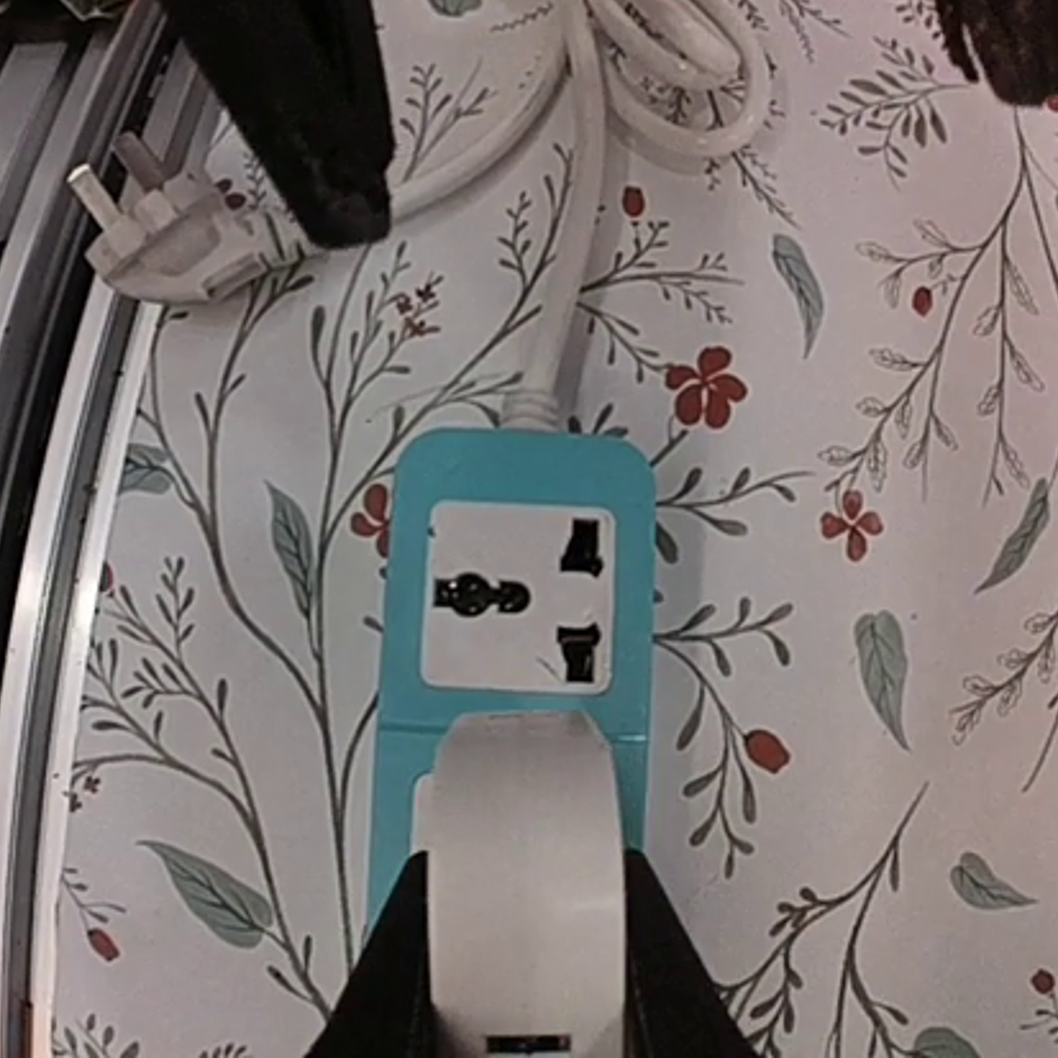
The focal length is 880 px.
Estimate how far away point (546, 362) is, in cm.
18.6
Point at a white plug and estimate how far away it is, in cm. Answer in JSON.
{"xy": [180, 249], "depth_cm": 18.3}
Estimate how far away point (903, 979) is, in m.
0.159
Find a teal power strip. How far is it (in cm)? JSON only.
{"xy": [521, 559], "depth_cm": 15.7}
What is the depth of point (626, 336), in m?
0.200
